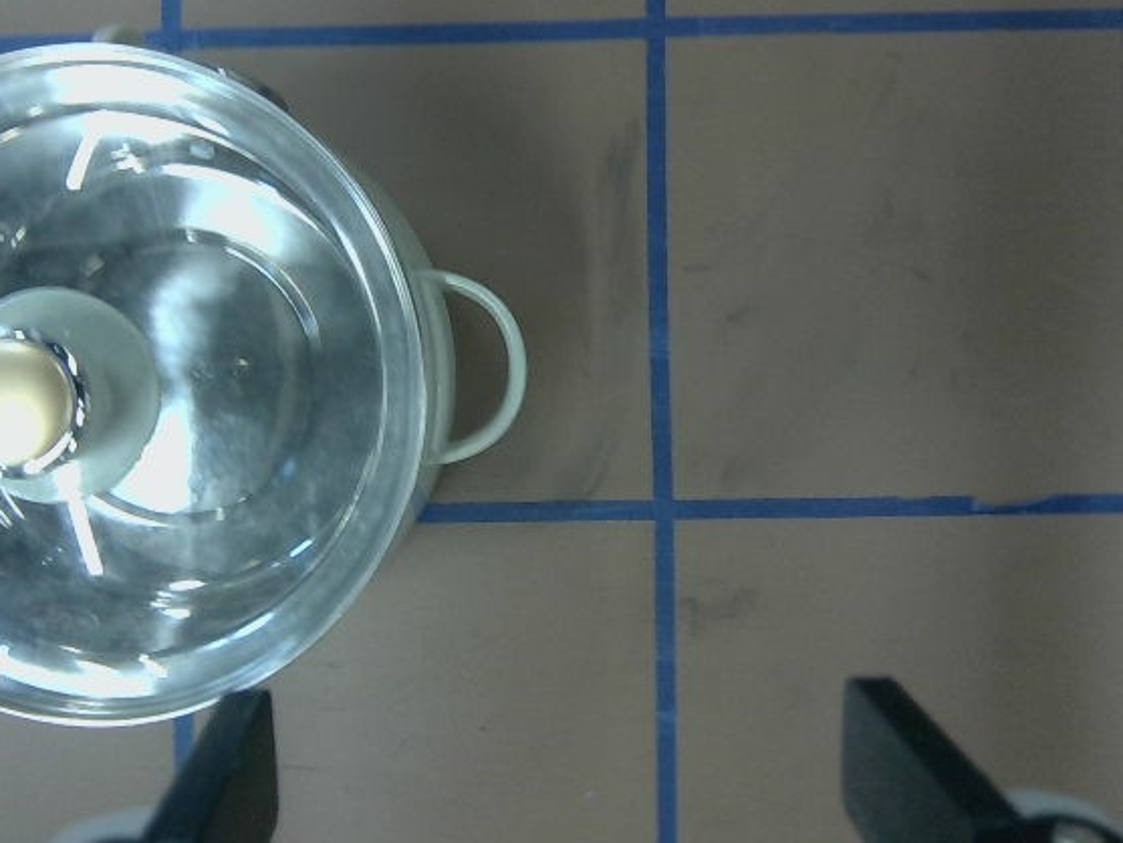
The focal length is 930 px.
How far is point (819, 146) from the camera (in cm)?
45.8
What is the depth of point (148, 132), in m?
0.36
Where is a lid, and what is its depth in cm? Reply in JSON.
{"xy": [130, 404], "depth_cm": 29.6}
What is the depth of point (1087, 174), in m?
0.46
